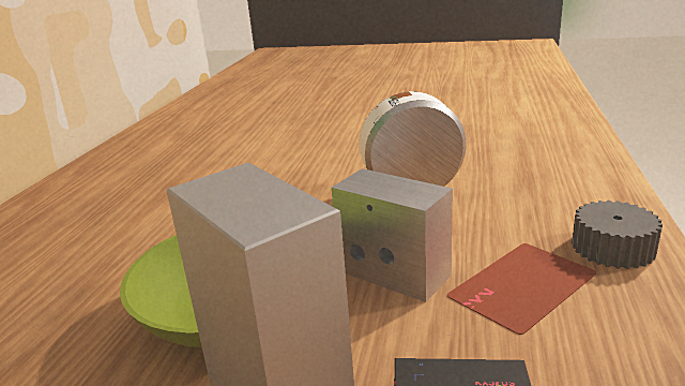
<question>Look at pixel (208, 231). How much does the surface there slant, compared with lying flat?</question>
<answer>Roughly 89°.</answer>
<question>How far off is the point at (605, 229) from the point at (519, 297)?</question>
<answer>Roughly 8 cm.</answer>
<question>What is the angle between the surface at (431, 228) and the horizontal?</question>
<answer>Roughly 90°.</answer>
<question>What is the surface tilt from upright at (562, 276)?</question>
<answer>Roughly 90°.</answer>
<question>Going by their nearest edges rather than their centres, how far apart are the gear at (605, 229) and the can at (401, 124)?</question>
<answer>Roughly 10 cm.</answer>
